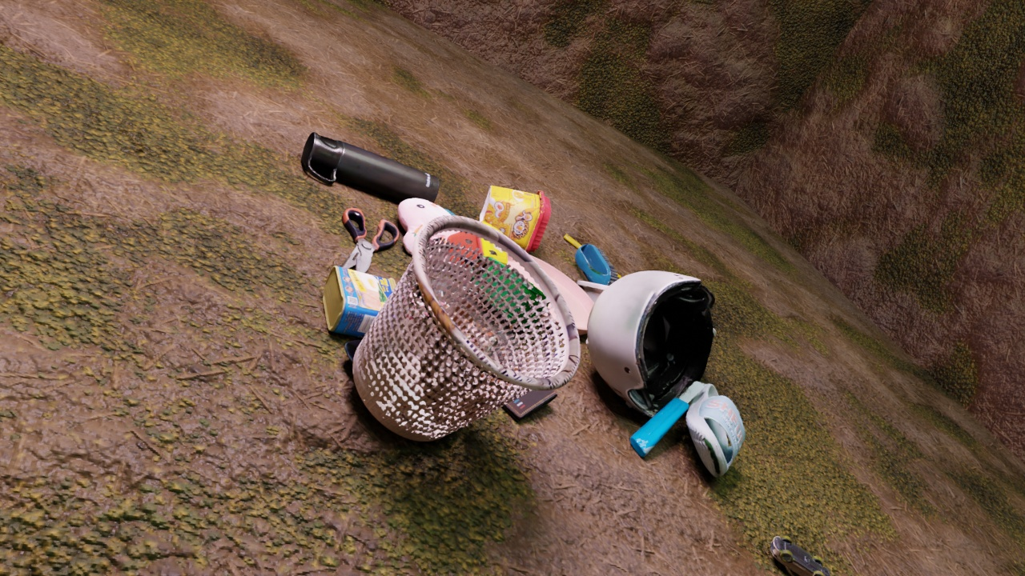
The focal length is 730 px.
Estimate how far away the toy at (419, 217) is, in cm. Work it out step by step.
Edges: (404, 249), (448, 210)
Real span: about 10.2 cm
Apparent span = sqrt((448 - 404)^2 + (249 - 210)^2) = 59 px
Distance from the camera = focal length * real span / apparent span = 730 * 10.2 / 59 = 126.2 cm
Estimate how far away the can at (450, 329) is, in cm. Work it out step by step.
Edges: (408, 283), (501, 372)
Real span: about 17.5 cm
Apparent span = sqrt((501 - 408)^2 + (372 - 283)^2) = 129 px
Distance from the camera = focal length * real span / apparent span = 730 * 17.5 / 129 = 99.0 cm
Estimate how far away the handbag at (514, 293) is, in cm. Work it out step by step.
Edges: (476, 270), (538, 317)
Real span: about 12.5 cm
Apparent span = sqrt((538 - 476)^2 + (317 - 270)^2) = 78 px
Distance from the camera = focal length * real span / apparent span = 730 * 12.5 / 78 = 117.0 cm
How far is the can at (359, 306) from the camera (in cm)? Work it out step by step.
Edges: (328, 277), (393, 292)
Real span: about 8.7 cm
Apparent span = sqrt((393 - 328)^2 + (292 - 277)^2) = 67 px
Distance from the camera = focal length * real span / apparent span = 730 * 8.7 / 67 = 94.8 cm
